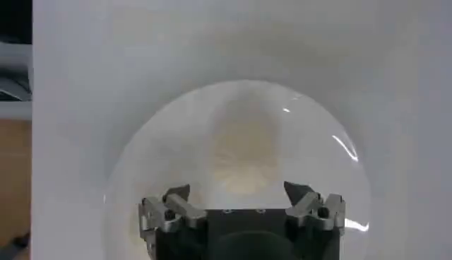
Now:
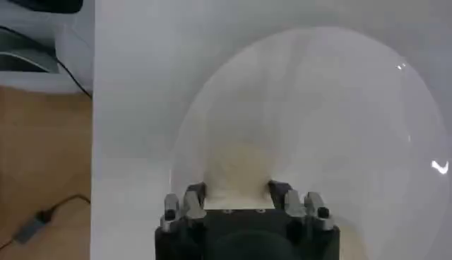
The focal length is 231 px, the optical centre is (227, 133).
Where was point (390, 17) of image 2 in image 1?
[312, 63]
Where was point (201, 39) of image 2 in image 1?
[134, 91]
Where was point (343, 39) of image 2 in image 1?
[263, 88]
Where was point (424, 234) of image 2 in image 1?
out of view
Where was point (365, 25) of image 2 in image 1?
[289, 71]
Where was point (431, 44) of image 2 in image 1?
[351, 85]
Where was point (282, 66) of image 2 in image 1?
[209, 114]
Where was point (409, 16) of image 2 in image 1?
[330, 62]
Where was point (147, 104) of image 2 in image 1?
[85, 153]
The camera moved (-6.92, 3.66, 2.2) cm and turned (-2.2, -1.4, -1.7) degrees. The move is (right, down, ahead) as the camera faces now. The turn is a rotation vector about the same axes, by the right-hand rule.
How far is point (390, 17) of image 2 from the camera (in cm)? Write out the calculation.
Match in image 1: (312, 63)
Lens distortion: small
With the camera's turn undone = (312, 63) rotated by (2.2, 1.4, 1.7) degrees = (322, 55)
Disparity in x = 322 - 390 = -68 px
Pixels from centre = 322 - 227 = 95 px
Depth = (focal length · move right - pixels from centre · move ahead) / disparity = (231 · (-6.92) - 95 · 2.2) / (-68) = (-1598.52 - 209) / (-68) = -1807.52 / (-68) = 26.6 cm
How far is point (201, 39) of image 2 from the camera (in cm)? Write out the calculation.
Match in image 1: (134, 91)
Lens distortion: small
With the camera's turn undone = (134, 91) rotated by (2.2, 1.4, 1.7) degrees = (141, 80)
Disparity in x = 141 - 201 = -60 px
Pixels from centre = 141 - 227 = -86 px
Depth = (focal length · move right - pixels from centre · move ahead) / disparity = (231 · (-6.92) - (-86) · 2.2) / (-60) = (-1598.52 - (-189.2)) / (-60) = -1409.32 / (-60) = 23.5 cm
